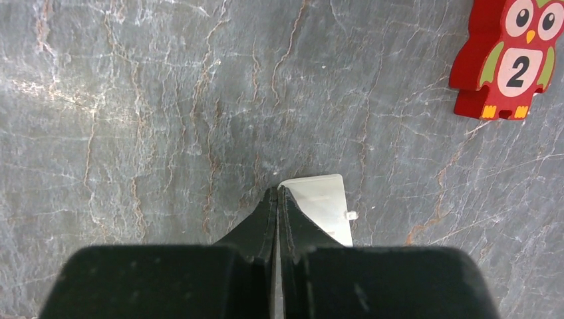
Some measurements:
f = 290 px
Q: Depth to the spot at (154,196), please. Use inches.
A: 5.3 in
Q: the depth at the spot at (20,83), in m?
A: 0.106 m
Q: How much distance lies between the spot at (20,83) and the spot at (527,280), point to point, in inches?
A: 15.4 in
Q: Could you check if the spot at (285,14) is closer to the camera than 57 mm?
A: no
